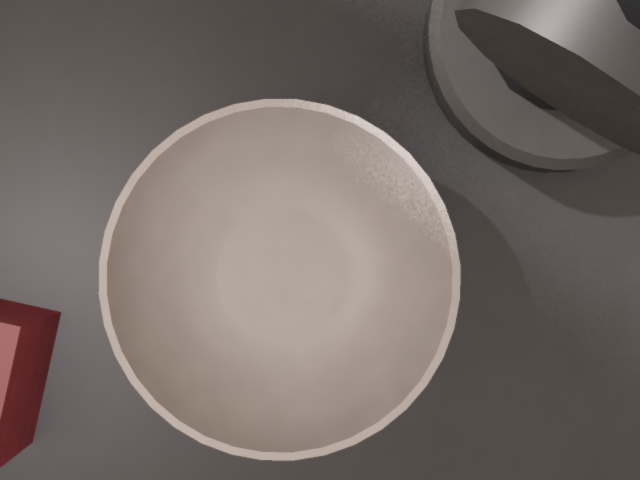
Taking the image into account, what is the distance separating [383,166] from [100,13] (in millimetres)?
131

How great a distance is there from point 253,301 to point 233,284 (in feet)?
0.034

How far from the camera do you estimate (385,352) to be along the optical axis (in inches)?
19.15

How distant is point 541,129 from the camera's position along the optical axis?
465 mm

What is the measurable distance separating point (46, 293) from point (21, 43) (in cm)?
10.1

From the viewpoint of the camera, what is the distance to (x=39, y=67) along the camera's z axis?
0.500m

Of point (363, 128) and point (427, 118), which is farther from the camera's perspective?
point (427, 118)

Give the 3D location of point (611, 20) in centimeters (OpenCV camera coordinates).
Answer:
(7.0, -5.2, 29.7)

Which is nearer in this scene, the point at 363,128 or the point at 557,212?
the point at 363,128

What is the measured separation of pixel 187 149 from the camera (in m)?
0.471

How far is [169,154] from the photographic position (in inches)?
18.32

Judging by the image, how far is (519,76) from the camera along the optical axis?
1.190 feet

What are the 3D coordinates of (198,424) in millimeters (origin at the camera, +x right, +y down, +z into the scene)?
(-46, 69, 467)

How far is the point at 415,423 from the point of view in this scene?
19.77 inches

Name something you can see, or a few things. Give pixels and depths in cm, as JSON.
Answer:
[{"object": "bowl", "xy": [279, 279], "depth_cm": 49.7}]

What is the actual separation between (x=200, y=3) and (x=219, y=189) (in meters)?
0.076

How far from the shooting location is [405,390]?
1.527 ft
